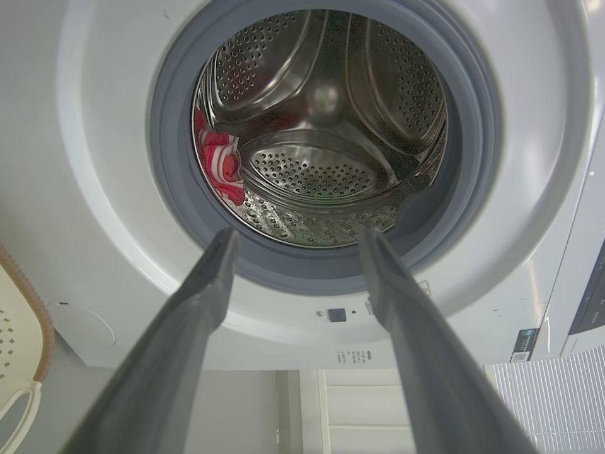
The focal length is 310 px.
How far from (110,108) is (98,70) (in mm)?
35

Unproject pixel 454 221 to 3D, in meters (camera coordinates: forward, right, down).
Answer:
(0.326, 0.160, -0.006)

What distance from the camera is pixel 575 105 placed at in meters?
0.246

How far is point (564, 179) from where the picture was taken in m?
0.277

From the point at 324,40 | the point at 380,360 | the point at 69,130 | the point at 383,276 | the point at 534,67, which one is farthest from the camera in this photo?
the point at 324,40

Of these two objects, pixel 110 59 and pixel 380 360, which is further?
pixel 380 360

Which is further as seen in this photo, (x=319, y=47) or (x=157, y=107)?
(x=319, y=47)

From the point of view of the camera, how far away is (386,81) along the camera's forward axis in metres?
0.600

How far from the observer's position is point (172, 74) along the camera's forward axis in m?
0.279

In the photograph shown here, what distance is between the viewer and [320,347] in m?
0.430

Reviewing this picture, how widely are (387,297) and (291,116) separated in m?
0.642

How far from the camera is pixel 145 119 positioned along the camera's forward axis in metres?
0.308

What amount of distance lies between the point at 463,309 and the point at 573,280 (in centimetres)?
12.1

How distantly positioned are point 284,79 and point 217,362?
0.535 metres

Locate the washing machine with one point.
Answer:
(92, 189)

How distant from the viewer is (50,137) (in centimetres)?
30.5

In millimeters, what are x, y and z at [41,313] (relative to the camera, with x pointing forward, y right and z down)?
(357, -304, 101)

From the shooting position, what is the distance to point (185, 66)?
0.275 metres
